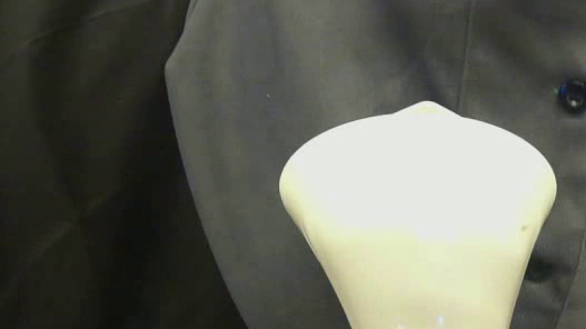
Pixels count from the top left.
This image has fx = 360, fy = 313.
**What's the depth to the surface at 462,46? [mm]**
About 122 mm.

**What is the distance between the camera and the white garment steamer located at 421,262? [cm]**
Maybe 9.9 cm.

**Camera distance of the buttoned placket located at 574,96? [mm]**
106 mm or so.

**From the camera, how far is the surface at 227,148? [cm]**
19.6 cm.

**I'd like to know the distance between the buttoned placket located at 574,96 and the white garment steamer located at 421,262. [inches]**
Somewhere around 3.7 in.

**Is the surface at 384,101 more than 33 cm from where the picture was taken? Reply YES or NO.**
NO

